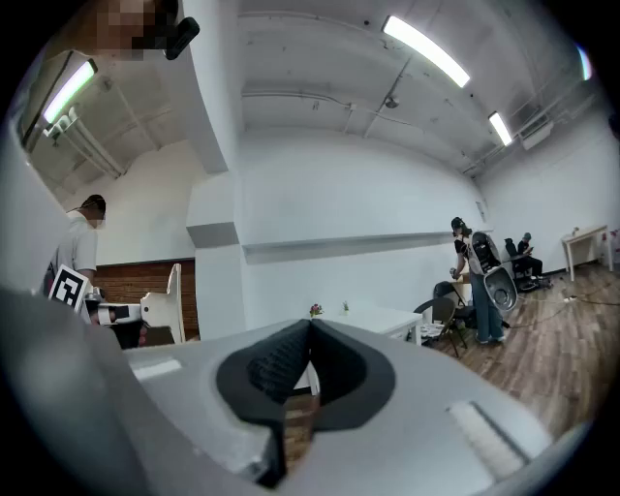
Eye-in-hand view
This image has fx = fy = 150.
Input: Quick one: depth of point [271, 323]?
Output: It's about 1.21 meters away.
Input: Estimate the distance between the camera and point [279, 170].
Output: The depth is 1.43 meters.
Input: I want the depth gap: how far behind point [211, 276] is point [271, 122]?
Output: Point [271, 122] is farther by 0.53 meters.
Input: camera to point [369, 201] distance pls
Output: Depth: 1.54 meters.
